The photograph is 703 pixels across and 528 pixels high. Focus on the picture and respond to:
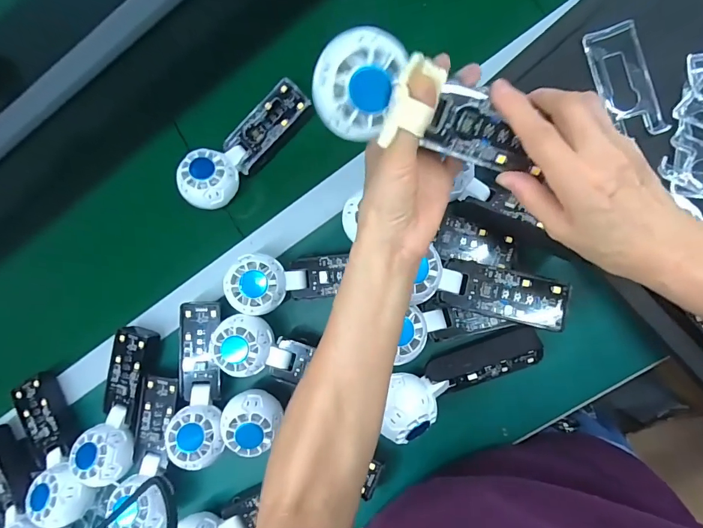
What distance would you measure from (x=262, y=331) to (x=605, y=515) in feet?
1.004

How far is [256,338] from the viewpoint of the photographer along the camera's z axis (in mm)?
395

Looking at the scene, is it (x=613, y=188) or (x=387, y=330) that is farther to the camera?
(x=387, y=330)

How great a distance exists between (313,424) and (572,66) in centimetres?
39.7

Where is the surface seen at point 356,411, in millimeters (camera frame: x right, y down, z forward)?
(3, 97, 262)

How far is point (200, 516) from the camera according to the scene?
431 mm

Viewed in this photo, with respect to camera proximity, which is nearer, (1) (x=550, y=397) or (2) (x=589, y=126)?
(2) (x=589, y=126)

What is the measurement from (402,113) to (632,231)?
0.150 m

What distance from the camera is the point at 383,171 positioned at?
0.808ft

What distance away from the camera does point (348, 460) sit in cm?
26.3

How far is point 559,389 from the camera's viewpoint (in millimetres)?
406

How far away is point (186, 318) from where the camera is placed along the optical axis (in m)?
0.434

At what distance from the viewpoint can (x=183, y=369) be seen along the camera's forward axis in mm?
433

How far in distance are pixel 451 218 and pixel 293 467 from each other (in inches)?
10.22

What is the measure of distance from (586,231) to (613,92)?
0.716 ft

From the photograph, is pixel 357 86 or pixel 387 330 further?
pixel 387 330

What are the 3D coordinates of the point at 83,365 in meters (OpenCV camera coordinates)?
(-0.355, 0.134, 0.523)

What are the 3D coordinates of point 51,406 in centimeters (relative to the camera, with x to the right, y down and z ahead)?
(-36.4, 17.3, 48.0)

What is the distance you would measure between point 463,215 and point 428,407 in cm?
18.6

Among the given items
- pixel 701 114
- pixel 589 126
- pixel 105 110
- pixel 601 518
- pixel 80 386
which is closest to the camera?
pixel 601 518

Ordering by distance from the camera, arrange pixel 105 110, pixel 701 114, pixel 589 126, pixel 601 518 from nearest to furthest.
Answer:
pixel 601 518 → pixel 589 126 → pixel 701 114 → pixel 105 110

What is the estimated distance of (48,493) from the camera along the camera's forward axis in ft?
1.400

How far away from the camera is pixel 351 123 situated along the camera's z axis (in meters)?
0.248
